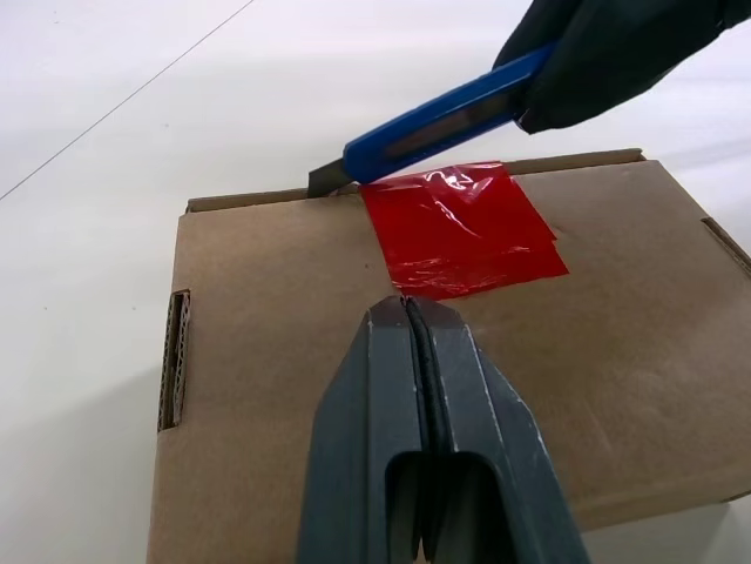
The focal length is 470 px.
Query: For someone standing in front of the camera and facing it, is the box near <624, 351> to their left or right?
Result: left
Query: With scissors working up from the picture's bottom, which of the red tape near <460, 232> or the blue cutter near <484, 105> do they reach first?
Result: the red tape
